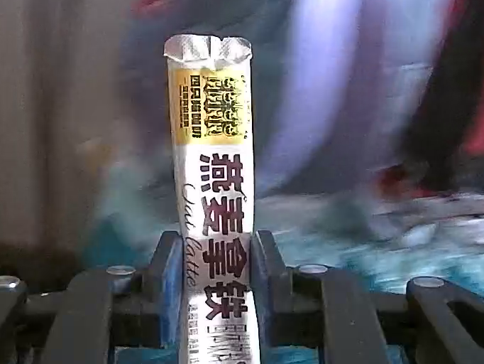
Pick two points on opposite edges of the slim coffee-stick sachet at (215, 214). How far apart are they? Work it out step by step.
Real span ≈ 2.1 cm
Endpoints: (178, 215), (253, 213)
Apparent span = √((253 - 178)² + (215 - 213)²) = 75 px
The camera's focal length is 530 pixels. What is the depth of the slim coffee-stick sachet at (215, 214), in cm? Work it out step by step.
Depth = focal length · real span / apparent span = 530 · 2.1 / 75 = 14.8 cm
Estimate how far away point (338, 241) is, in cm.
61.5
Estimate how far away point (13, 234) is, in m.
0.889
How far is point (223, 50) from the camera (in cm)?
16.0
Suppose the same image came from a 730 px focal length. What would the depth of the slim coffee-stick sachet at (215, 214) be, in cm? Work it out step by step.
Depth = focal length · real span / apparent span = 730 · 2.1 / 75 = 20.4 cm
